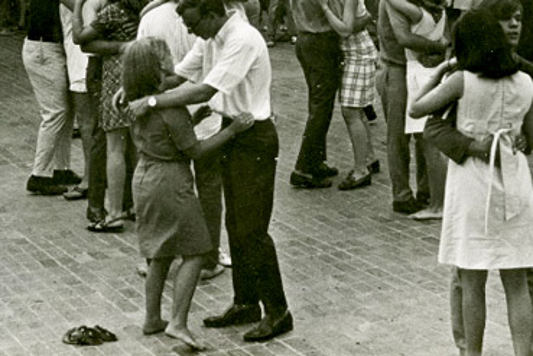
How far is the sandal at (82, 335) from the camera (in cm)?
740.2
